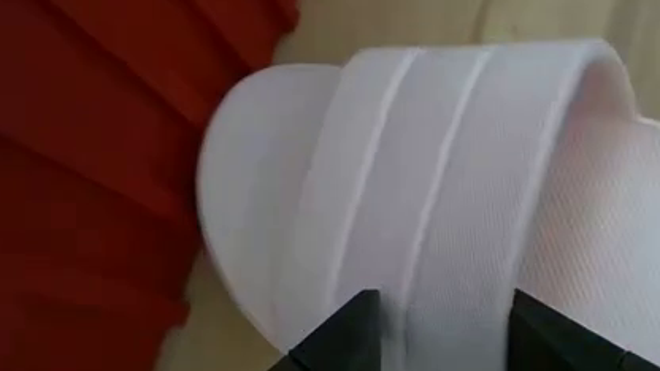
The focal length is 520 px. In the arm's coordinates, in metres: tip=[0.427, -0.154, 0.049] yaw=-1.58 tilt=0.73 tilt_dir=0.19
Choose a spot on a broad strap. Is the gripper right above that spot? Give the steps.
Broad strap: at (413, 162)
Going straight down, the gripper lands at: (432, 303)
Offset right in the image ~ -0.002 m
Offset up in the image ~ 0.029 m
Image right, in the arm's axes = (cos(yaw), sin(yaw)) = (cos(-1.58), sin(-1.58)) = (-0.009, -1.000)
Image up, in the arm's axes = (-sin(yaw), cos(yaw)) = (1.000, -0.009)
Move = offset right * image right + offset up * image up = -0.002 * (-0.009, -1.000) + 0.029 * (1.000, -0.009) = (0.029, 0.002) m
New position = tip + move = (0.427, -0.154) + (0.029, 0.002) = (0.456, -0.152) m
Distance to move = sqrt(0.029**2 + 0.002**2) = 0.029 m
Lined up (within 0.02 m)? 0.029 >= 0.02, so no
